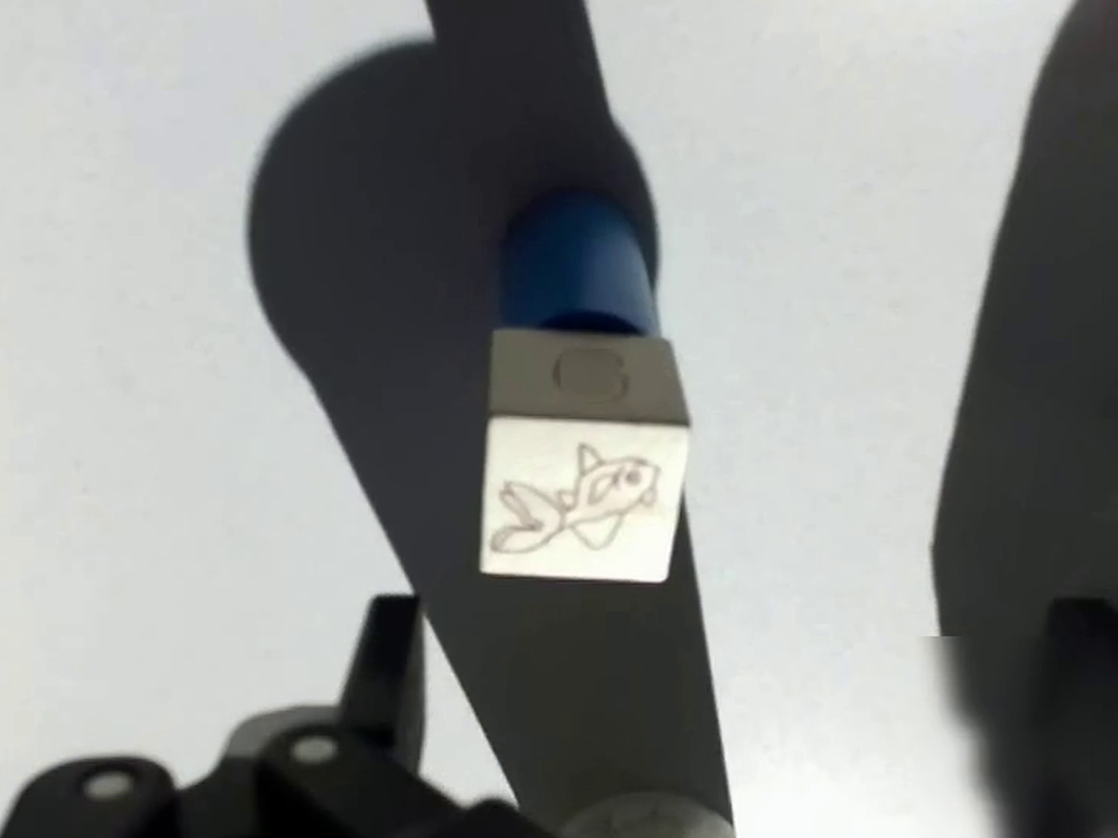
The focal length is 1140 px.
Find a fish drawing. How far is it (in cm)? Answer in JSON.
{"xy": [586, 511], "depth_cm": 17.6}
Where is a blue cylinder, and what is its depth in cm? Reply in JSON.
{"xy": [572, 255], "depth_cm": 21.3}
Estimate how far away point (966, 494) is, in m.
0.283
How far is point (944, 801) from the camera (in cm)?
34.9
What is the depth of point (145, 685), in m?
0.319
